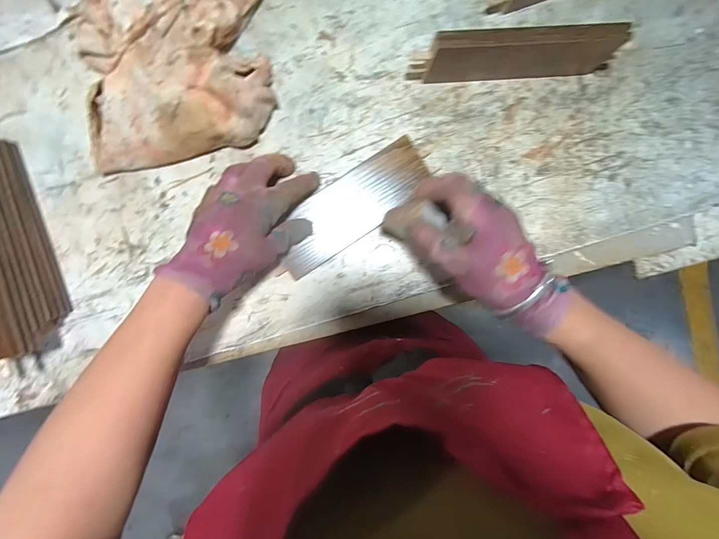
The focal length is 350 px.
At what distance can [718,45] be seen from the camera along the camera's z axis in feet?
1.305

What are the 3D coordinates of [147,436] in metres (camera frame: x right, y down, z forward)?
(-0.152, 0.121, 0.250)

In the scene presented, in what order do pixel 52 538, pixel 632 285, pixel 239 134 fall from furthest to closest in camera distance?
pixel 632 285 > pixel 239 134 > pixel 52 538

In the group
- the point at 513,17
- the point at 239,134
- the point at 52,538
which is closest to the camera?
the point at 52,538

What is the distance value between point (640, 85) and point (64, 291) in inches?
26.65

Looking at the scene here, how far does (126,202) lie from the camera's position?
0.373 metres

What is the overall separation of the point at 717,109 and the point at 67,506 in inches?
27.54

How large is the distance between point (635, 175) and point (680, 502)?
1.202ft

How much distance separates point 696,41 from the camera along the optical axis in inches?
15.58

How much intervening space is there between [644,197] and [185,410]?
1496mm

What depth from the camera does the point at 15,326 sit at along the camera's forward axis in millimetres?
322

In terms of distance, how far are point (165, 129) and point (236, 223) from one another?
0.437 ft

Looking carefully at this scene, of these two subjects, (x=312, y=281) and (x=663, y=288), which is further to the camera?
(x=663, y=288)

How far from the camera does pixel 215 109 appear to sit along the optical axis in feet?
1.102

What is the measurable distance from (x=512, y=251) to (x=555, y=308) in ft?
0.189

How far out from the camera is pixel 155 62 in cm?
32.0

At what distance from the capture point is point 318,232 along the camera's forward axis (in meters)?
0.382

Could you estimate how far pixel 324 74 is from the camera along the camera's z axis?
0.375 meters

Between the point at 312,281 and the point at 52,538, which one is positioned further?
the point at 312,281

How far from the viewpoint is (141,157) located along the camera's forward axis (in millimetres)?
352

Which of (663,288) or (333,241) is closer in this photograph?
(333,241)

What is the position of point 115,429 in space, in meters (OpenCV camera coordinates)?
(-0.163, 0.107, 0.232)

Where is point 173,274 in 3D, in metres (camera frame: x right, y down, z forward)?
(-0.144, 0.004, 0.269)
